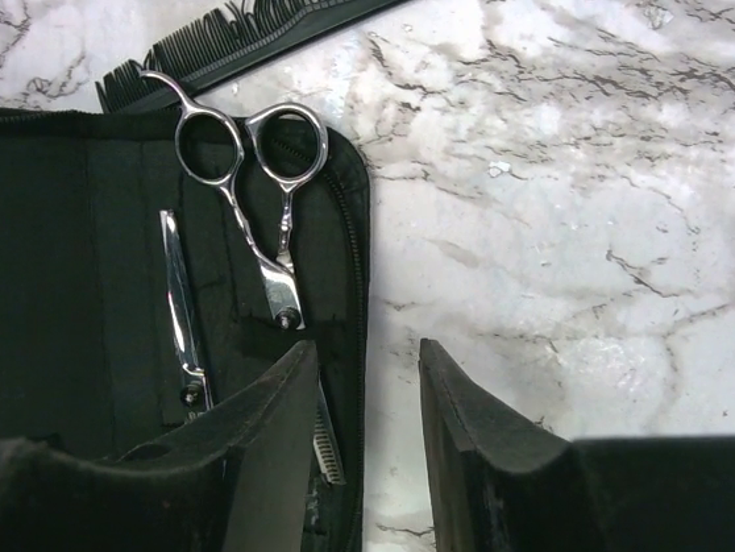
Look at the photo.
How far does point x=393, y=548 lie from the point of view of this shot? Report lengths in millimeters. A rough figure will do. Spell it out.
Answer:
Two hundred nineteen millimetres
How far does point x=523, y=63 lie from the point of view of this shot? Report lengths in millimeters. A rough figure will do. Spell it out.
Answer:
One hundred seventy-two millimetres
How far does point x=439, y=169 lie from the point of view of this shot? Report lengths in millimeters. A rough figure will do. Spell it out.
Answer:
One hundred eighty-four millimetres
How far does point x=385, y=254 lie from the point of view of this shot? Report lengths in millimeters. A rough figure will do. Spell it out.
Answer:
One hundred ninety-three millimetres
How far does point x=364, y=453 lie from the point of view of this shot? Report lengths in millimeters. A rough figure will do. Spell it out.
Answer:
Two hundred eleven millimetres
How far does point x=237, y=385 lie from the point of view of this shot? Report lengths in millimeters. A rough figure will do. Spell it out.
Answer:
Two hundred five millimetres
